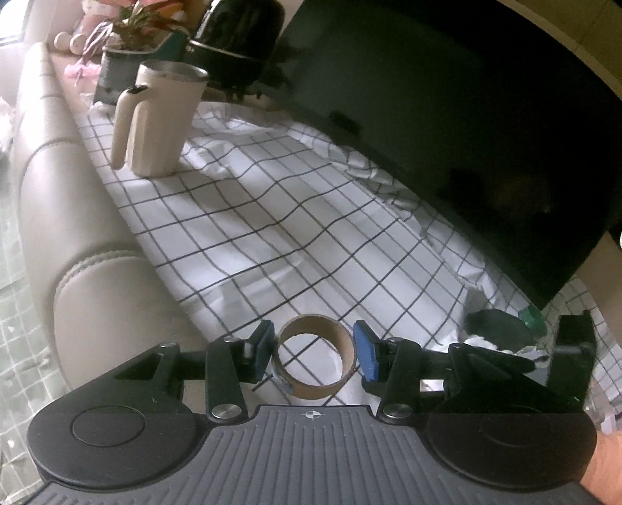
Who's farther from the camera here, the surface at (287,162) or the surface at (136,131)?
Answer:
surface at (287,162)
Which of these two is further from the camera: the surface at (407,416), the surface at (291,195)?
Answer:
surface at (291,195)
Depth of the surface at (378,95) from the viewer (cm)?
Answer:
46.6
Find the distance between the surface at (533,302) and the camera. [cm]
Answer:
41.9
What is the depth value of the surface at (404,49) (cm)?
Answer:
41.5
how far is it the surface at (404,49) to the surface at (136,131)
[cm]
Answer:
45.3
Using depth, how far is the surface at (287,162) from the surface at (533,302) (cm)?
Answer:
49.1
